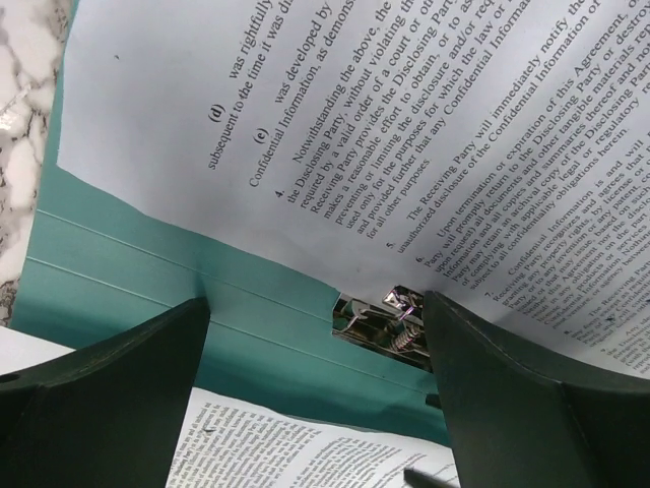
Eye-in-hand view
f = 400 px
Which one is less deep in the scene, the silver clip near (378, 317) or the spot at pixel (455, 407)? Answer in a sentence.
In the depth comparison of the silver clip near (378, 317) and the spot at pixel (455, 407), the closer one is the spot at pixel (455, 407).

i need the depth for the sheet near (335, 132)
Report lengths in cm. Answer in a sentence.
The depth of the sheet near (335, 132) is 11.7 centimeters.

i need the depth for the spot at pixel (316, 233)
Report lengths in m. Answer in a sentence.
The spot at pixel (316, 233) appears at a camera distance of 0.136 meters.

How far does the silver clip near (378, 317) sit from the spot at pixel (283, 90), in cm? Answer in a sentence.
A straight line from the spot at pixel (283, 90) to the silver clip near (378, 317) would be 9.3 centimeters long.

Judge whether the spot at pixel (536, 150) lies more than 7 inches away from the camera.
No.

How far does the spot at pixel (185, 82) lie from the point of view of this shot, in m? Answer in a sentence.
In this image, the depth of the spot at pixel (185, 82) is roughly 0.108 meters.

